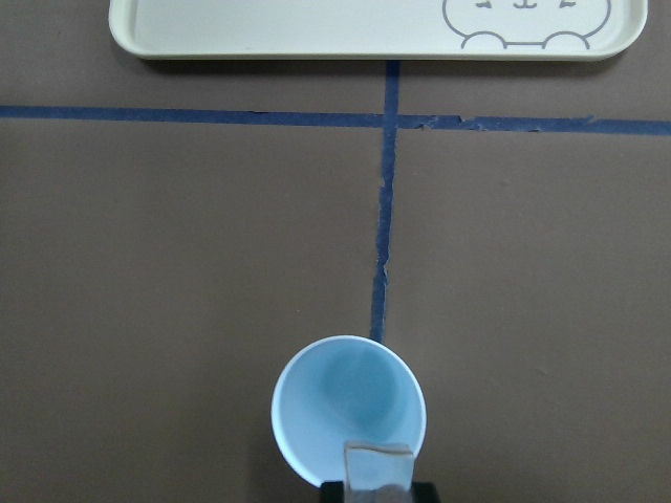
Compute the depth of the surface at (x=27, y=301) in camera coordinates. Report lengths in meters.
Approx. 0.357 m.
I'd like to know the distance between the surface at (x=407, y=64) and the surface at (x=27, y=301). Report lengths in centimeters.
Approx. 32.5 cm.
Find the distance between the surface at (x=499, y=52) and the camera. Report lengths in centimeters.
Approx. 32.7 cm.
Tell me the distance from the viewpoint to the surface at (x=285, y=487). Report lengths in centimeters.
Approx. 32.0 cm.
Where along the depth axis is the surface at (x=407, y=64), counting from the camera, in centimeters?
Approx. 34.3 cm.
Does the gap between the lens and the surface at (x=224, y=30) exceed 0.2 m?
Yep.
